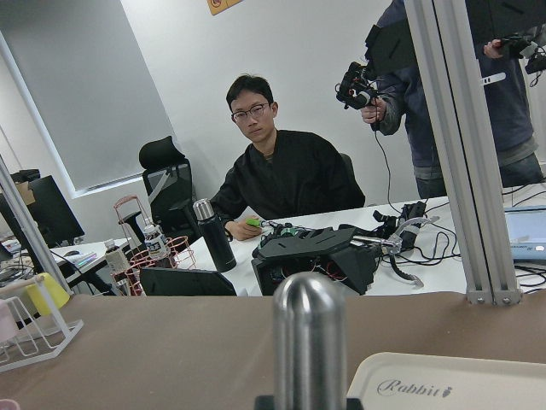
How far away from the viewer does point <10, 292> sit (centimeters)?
about 92 cm

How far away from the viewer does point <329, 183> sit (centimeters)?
about 167 cm

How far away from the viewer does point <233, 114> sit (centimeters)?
about 163 cm

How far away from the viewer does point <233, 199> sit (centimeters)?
about 177 cm

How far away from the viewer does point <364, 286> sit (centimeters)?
about 90 cm

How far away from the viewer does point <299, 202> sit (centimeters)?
about 167 cm

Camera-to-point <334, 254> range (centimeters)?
about 88 cm

